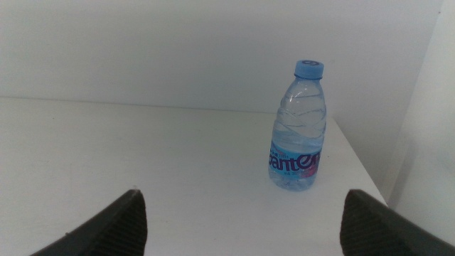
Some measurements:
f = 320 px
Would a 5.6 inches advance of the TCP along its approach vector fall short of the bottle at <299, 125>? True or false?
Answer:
true
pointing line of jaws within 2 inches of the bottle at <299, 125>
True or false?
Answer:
false
